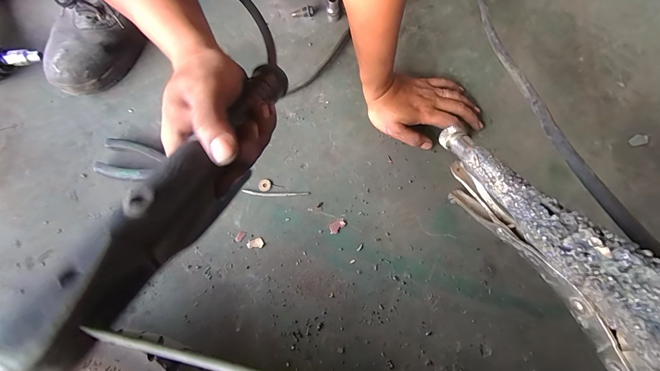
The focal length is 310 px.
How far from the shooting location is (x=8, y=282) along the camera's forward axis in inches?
15.71

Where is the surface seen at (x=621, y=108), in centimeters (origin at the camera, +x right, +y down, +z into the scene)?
(44.6, -11.7, 47.9)

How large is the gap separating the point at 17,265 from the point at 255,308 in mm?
317

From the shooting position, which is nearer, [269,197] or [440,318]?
[440,318]

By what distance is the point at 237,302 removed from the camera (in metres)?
0.398

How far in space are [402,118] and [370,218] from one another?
147 mm

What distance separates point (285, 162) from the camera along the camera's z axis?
45.6 cm

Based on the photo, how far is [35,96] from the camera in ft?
1.568

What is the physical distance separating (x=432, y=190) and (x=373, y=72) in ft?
0.594

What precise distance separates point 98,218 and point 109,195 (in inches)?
1.37

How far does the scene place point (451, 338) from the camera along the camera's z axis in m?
0.384

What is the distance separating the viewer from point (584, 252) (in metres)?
0.145

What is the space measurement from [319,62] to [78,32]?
0.343m

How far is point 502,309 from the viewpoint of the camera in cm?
39.3

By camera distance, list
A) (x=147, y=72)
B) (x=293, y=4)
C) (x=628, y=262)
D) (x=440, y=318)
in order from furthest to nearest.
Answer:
(x=293, y=4), (x=147, y=72), (x=440, y=318), (x=628, y=262)

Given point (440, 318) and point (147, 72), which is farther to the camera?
point (147, 72)

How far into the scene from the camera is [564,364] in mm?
371

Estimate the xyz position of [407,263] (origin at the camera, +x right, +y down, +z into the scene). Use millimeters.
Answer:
(101, 102, 412)

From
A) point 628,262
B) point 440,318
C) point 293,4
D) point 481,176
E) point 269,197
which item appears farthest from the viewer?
point 293,4

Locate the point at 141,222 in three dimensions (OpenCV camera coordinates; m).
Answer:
(-0.106, 0.021, 0.176)

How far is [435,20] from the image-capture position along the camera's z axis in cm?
52.9

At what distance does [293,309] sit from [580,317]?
30.3 cm

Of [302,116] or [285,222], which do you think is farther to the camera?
[302,116]
